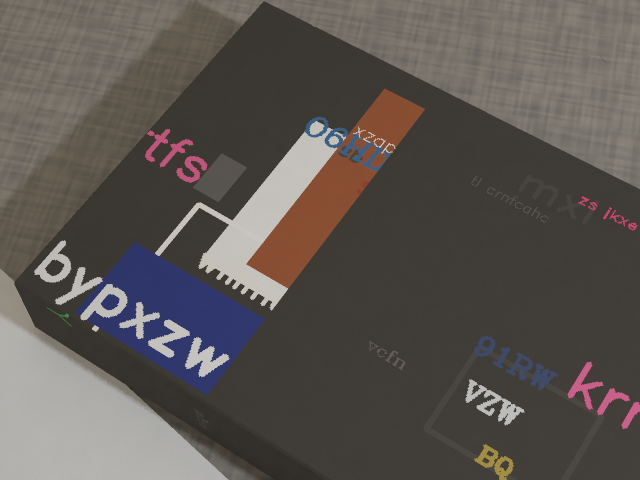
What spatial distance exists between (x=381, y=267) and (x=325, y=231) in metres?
0.024

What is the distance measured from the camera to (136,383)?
0.420 metres

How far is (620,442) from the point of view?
1.250ft

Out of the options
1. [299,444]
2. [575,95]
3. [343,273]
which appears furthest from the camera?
[575,95]

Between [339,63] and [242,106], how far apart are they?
0.040 m

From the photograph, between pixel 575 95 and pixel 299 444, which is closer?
pixel 299 444

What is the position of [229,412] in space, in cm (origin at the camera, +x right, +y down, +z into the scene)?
(-2.8, 5.4, 38.9)

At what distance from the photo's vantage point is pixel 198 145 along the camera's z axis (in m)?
0.441

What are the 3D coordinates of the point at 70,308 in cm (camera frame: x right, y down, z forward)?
(-8.2, 2.3, 40.9)

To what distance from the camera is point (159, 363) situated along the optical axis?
39.8 cm

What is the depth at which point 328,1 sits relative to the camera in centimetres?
51.9

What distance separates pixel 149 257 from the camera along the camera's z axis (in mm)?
418

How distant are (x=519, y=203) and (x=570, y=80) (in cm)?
9.2

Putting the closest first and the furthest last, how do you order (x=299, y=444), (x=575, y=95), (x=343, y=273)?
(x=299, y=444) → (x=343, y=273) → (x=575, y=95)

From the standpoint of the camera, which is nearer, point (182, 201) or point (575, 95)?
point (182, 201)

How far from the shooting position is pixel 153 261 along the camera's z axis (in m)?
0.417

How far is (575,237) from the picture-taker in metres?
0.418

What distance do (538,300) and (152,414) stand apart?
0.448ft

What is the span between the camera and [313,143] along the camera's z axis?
0.440 metres

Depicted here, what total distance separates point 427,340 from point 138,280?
98 millimetres

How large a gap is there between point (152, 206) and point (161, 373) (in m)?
0.063

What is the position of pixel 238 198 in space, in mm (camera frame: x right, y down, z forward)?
(-28, -14, 429)

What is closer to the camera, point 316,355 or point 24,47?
point 316,355
